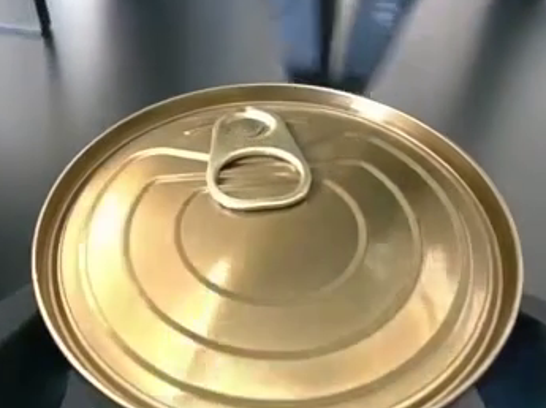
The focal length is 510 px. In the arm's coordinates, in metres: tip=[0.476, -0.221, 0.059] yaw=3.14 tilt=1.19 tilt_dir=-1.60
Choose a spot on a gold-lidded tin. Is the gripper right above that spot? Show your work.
Gold-lidded tin: pixel (277, 263)
Going straight down, the gripper lands at: (270, 293)
Offset right in the picture ~ -0.001 m
Offset up in the picture ~ -0.010 m, after correcting for the viewing angle (in raw pixels, the point is above the landing spot)
Picture right, in the arm's axes = (cos(yaw), sin(yaw)) = (cos(3.14), sin(3.14)) = (-1.000, 0.002)
Picture up, in the arm's axes = (-sin(yaw), cos(yaw)) = (-0.002, -1.000)
Move = offset right * picture right + offset up * picture up = -0.001 * (-1.000, 0.002) + (-0.010) * (-0.002, -1.000) = (0.001, 0.010) m
Goal = tip + move = (0.476, -0.221) + (0.001, 0.010) = (0.477, -0.211) m
Distance to move = sqrt(0.001**2 + 0.010**2) = 0.010 m
Lined up (within 0.02 m)? 0.010 < 0.02, so yes
